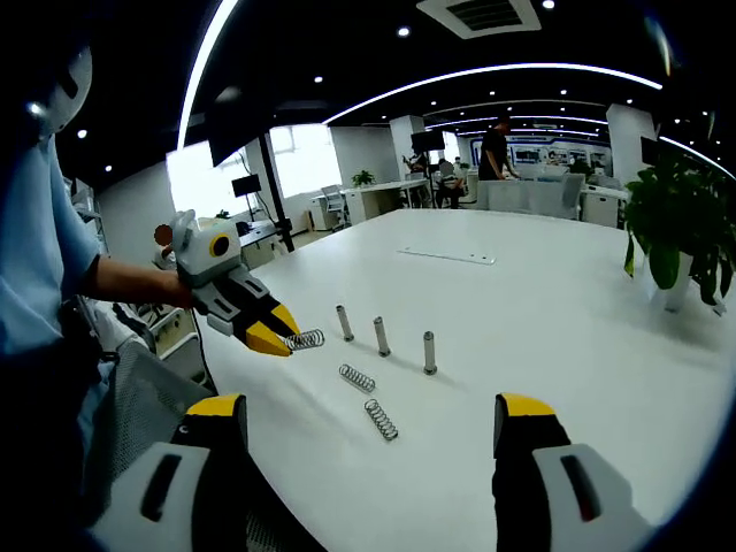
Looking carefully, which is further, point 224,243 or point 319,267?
point 319,267

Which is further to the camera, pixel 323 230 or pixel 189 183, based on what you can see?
pixel 323 230

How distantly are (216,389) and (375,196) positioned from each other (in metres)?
4.023

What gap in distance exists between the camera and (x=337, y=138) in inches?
194.31

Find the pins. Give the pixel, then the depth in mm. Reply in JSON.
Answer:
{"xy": [381, 335], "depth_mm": 314}

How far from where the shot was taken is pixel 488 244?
2.074ft

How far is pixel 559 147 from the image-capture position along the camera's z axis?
3.675 m

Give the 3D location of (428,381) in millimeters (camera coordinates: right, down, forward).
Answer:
(67, 115, 269)

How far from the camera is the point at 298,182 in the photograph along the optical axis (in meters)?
4.635

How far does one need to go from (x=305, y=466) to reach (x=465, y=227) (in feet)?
2.796

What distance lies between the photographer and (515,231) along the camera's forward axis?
2.297 feet

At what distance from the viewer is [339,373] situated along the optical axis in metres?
0.310

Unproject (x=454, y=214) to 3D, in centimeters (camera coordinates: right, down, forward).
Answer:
(37.9, -32.5, 103.9)

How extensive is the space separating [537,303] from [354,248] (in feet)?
1.950

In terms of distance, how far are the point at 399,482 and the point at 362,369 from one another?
16.3cm

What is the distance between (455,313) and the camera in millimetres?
381

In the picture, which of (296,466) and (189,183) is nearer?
(296,466)

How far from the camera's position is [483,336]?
0.316 m
